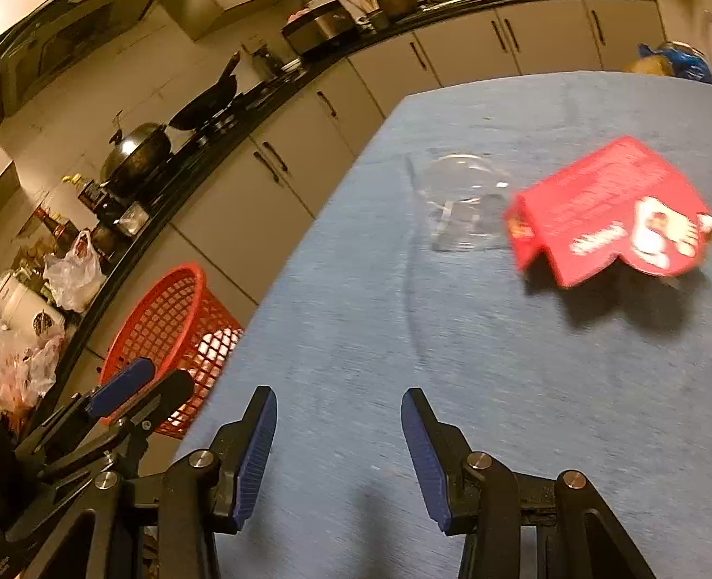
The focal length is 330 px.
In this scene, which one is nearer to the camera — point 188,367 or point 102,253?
point 188,367

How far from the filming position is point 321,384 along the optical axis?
223 mm

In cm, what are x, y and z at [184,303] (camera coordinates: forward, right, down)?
(39.8, -22.6, 1.6)

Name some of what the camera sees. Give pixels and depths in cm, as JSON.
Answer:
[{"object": "red opened packet", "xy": [609, 210], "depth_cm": 13.9}]

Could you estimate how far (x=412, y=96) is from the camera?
1.651 feet

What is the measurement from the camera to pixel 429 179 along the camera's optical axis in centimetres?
31.8

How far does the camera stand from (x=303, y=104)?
1.116 metres

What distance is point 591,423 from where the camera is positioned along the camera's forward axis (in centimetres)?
12.6

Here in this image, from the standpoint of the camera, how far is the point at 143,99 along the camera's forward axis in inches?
41.76

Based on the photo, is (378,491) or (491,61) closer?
(378,491)

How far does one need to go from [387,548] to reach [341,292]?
0.194 meters

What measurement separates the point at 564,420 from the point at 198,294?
300 mm

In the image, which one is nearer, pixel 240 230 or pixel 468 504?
pixel 468 504

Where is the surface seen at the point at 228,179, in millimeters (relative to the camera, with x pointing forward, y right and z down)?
(904, -376, -332)

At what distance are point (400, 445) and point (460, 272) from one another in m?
0.124

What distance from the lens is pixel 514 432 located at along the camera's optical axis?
0.145 m

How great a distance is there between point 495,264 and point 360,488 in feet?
0.552

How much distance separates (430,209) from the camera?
28.7 cm
